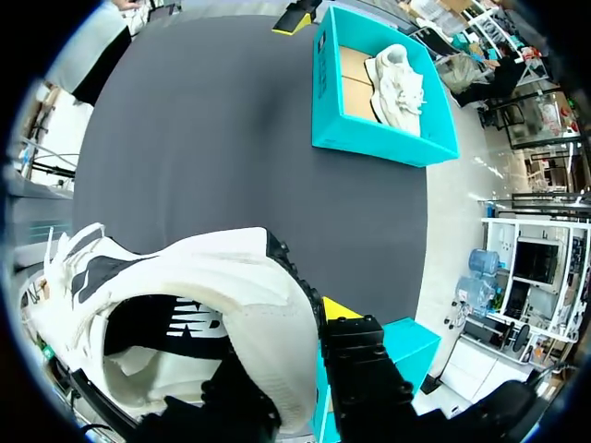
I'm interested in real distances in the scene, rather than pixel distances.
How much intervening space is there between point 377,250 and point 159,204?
47.2 centimetres

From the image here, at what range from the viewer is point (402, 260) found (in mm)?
439

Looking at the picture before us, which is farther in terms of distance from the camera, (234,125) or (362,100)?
(362,100)

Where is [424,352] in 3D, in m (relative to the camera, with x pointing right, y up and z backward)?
(0.306, -0.330, -0.366)

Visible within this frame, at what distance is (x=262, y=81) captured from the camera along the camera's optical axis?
0.330 metres

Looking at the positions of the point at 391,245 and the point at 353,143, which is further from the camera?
the point at 391,245

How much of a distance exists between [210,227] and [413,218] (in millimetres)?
462

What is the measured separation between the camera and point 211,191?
32.3 cm

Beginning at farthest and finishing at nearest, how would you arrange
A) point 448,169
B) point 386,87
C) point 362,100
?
point 448,169
point 362,100
point 386,87

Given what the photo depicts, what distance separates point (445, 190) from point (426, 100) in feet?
5.003

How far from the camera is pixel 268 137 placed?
343mm

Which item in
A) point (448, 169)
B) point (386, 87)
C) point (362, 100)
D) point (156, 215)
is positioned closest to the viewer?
point (156, 215)

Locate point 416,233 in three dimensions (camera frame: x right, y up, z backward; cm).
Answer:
(27.7, -1.5, -44.7)

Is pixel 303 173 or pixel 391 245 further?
pixel 391 245

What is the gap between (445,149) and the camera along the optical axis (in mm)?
292

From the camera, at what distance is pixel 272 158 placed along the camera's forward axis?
348 millimetres

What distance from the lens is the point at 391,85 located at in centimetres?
32.6

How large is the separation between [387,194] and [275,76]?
1.237ft

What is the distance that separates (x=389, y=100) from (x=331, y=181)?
0.244 m

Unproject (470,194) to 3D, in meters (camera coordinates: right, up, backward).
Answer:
(1.878, 0.384, -1.648)

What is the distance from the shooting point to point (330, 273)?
0.391 metres

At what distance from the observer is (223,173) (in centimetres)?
32.7

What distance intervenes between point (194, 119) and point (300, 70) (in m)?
0.266
